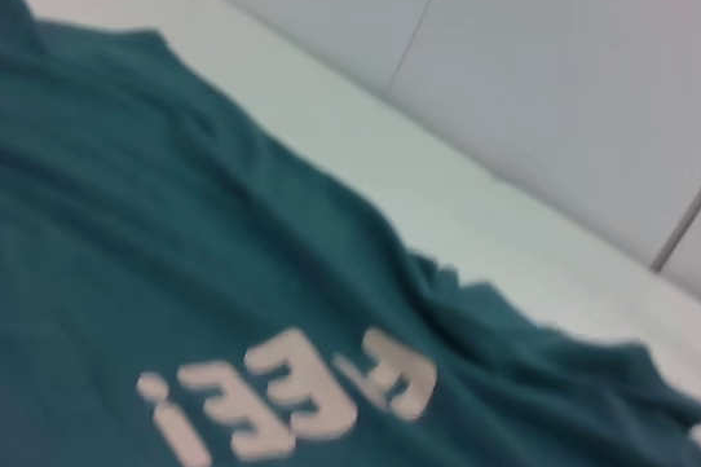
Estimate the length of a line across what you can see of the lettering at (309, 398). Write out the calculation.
Actual size ~ 5.6 cm
Endpoints: (269, 340), (336, 437)
Apparent size = sqrt((336 - 269)**2 + (437 - 340)**2) = 118 px
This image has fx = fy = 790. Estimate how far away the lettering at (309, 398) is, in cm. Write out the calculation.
Depth = focal length * actual size / apparent size = 790 * 5.6 / 118 = 37.5 cm
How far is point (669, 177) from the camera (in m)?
0.814
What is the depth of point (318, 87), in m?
0.938
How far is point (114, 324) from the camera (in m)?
0.341
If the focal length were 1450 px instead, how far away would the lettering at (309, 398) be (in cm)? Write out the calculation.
Depth = focal length * actual size / apparent size = 1450 * 5.6 / 118 = 68.8 cm
